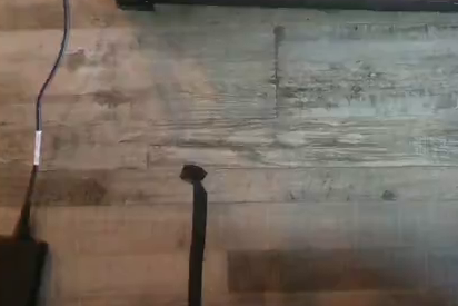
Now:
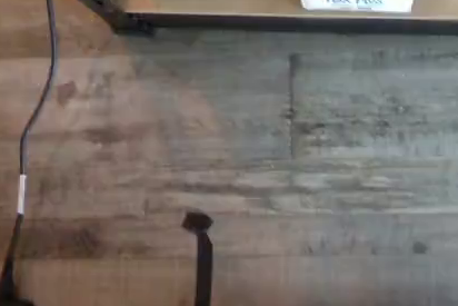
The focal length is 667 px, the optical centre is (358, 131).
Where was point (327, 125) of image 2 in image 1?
[308, 89]
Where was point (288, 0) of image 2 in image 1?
out of view
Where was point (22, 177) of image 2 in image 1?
[38, 133]
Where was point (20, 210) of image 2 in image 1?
[36, 162]
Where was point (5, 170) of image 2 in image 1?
[21, 129]
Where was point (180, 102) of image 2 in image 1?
[178, 69]
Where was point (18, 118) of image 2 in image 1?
[33, 82]
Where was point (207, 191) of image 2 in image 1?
[202, 147]
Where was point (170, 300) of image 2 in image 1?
[170, 241]
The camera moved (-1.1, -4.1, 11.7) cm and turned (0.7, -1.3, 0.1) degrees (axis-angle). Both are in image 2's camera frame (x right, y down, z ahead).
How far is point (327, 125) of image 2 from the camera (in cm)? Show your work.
In image 1: (308, 89)
Lens distortion: small
Corrected for the turn = (308, 89) rotated by (-0.7, 1.3, -0.1) degrees = (323, 97)
Parallax in y = 97 - 125 = -28 px
Pixels from centre = 97 - 131 = -34 px
Depth = (focal length * move down - pixels from centre * move ahead) / parallax = (667 * (-4.1) - (-34) * 11.7) / (-28) = (-2734.7 - (-397.8)) / (-28) = -2336.9 / (-28) = 83.5 cm
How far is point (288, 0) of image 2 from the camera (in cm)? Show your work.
In image 1: out of view, so can't triangulate
Depth ~ 76.6 cm
